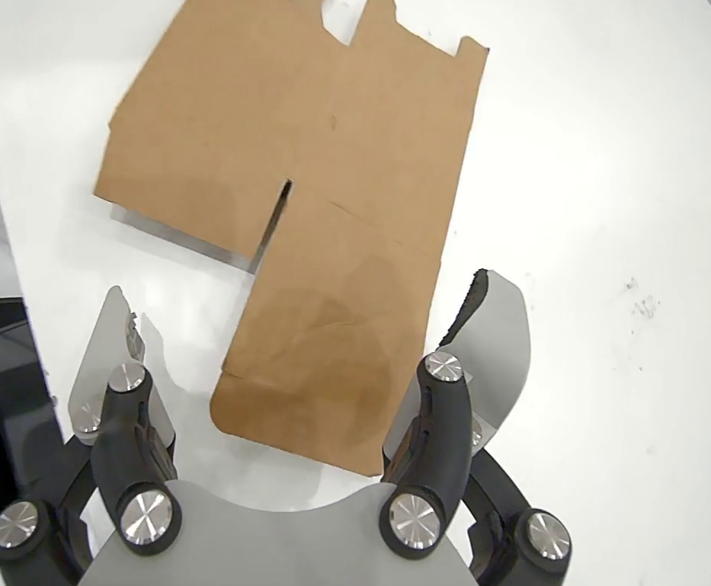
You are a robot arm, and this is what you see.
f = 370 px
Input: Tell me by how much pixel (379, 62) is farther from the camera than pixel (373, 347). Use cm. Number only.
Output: 3.1
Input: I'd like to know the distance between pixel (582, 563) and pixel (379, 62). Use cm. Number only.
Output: 26.6
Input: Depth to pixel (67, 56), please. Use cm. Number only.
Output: 15.0
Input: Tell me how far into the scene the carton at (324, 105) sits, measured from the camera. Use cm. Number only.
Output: 17.6
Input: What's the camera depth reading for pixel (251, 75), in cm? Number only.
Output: 16.2
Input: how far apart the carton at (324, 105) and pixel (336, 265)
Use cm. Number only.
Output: 8.2
